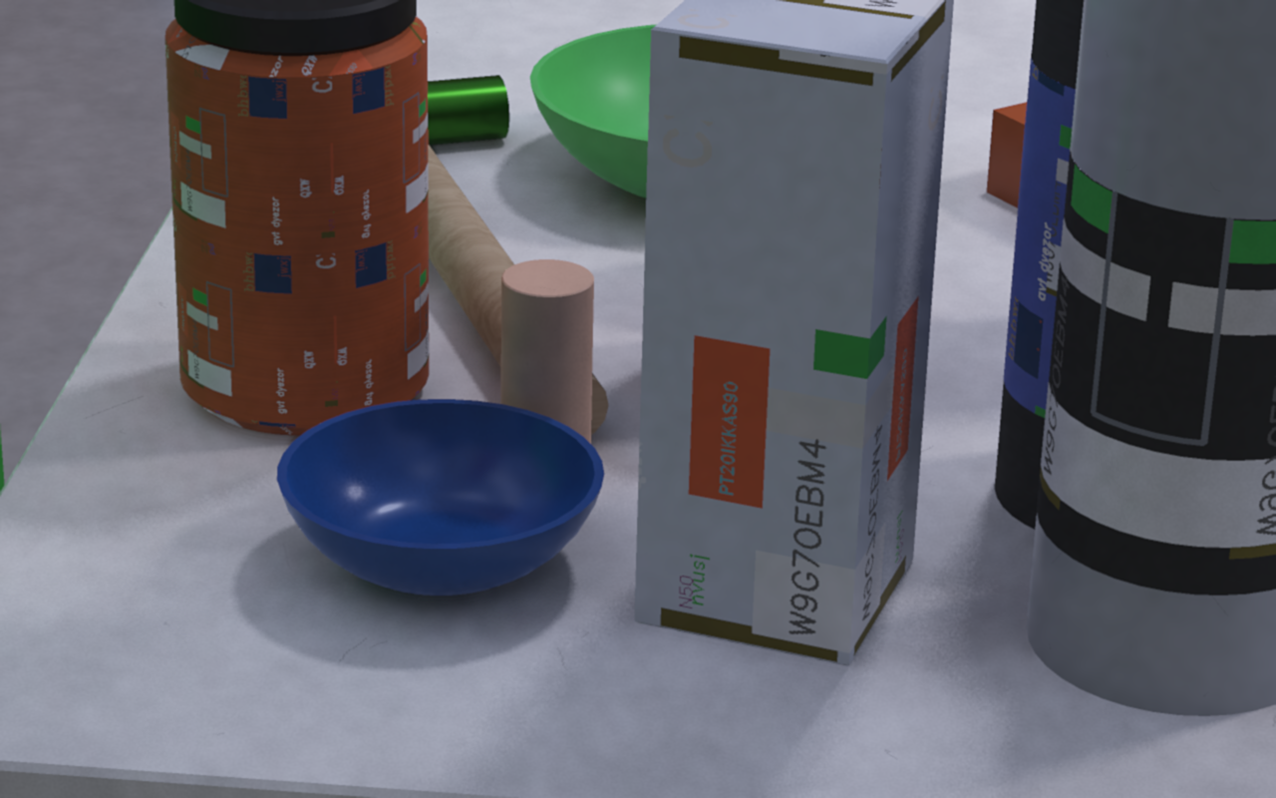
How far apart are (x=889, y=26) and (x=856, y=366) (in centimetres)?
9.6

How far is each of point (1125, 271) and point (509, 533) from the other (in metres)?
0.229

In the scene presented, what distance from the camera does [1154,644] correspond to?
883 millimetres

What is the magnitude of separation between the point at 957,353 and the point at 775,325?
0.821 ft

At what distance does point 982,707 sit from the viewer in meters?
0.892

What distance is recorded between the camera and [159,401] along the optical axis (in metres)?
1.060

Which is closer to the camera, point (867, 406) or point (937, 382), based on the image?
point (867, 406)

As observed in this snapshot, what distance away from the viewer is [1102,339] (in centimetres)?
85.8

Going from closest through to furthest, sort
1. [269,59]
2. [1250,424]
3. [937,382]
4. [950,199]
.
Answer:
[1250,424] → [269,59] → [937,382] → [950,199]

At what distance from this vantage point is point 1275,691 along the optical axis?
0.896 m

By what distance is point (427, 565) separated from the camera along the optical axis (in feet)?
2.986

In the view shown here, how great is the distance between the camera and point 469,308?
3.616ft

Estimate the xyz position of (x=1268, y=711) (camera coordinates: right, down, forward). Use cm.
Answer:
(18.3, 9.1, 89.4)

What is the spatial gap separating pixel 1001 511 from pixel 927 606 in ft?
0.231

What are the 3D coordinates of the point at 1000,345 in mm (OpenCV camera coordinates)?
(131, -19, 1118)

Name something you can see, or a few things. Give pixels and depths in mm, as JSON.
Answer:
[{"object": "box", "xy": [787, 314], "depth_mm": 870}, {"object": "cylinder", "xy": [548, 340], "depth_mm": 982}]

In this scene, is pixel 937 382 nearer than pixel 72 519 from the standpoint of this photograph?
No

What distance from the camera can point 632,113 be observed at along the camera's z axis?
1288 mm
